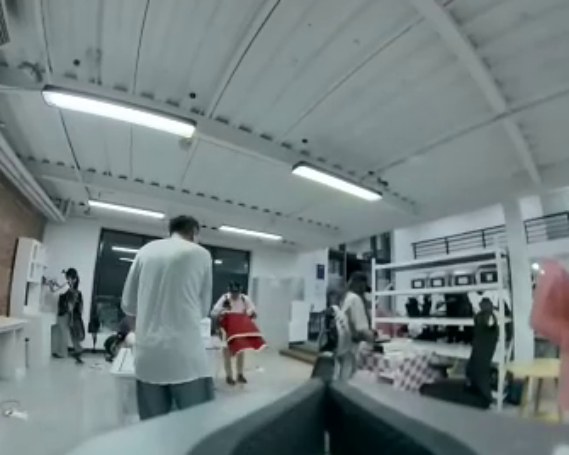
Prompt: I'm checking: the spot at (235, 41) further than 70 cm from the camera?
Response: Yes

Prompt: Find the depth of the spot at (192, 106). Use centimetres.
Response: Approx. 223.4 cm

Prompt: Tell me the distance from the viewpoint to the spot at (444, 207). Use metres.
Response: Approx. 3.537 m

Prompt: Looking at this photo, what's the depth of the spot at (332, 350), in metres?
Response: Approx. 2.014 m

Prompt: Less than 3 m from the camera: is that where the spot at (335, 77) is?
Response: Yes

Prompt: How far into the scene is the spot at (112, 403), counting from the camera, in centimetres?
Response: Approx. 223.9 cm

